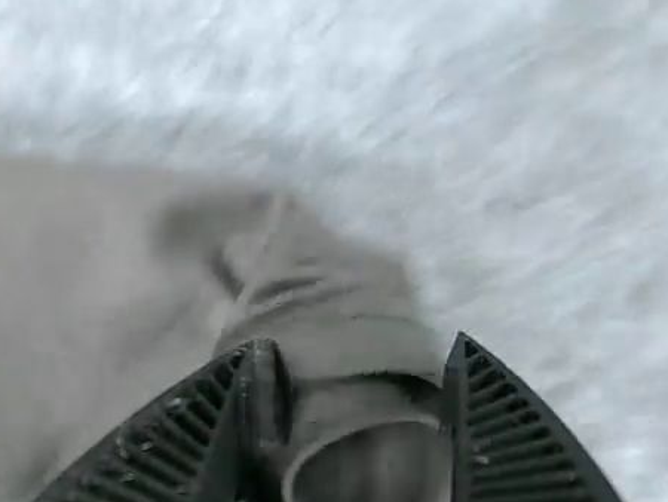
* **camera range to the spot at (405, 83):** 6.4 inches
* **3D distance between the spot at (637, 225) and the spot at (245, 80):** 4.2 inches
* **camera proximity the spot at (245, 80) vs the spot at (637, 225):** the spot at (245, 80)
* **line length the spot at (400, 168) to the spot at (405, 83):** 0.8 inches
